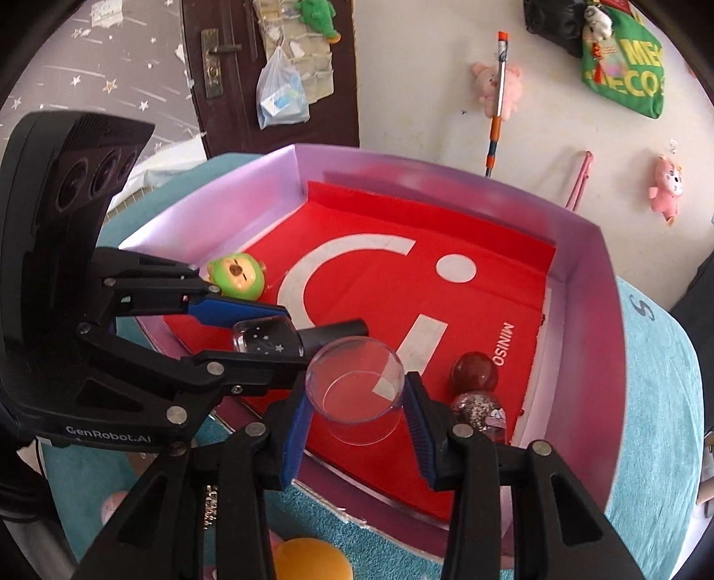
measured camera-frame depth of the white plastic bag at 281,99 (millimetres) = 667
